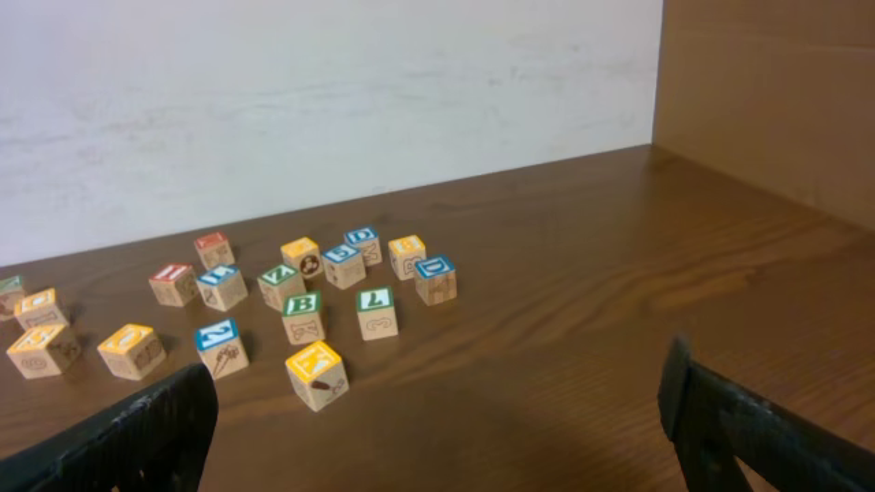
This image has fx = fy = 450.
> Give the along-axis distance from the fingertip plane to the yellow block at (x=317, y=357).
0.177 m
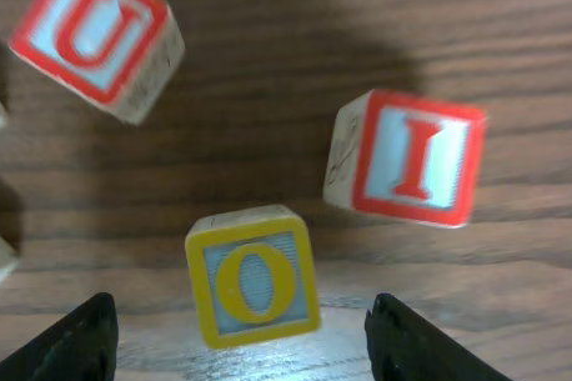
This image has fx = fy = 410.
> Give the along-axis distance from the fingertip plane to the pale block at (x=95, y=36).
0.032 m
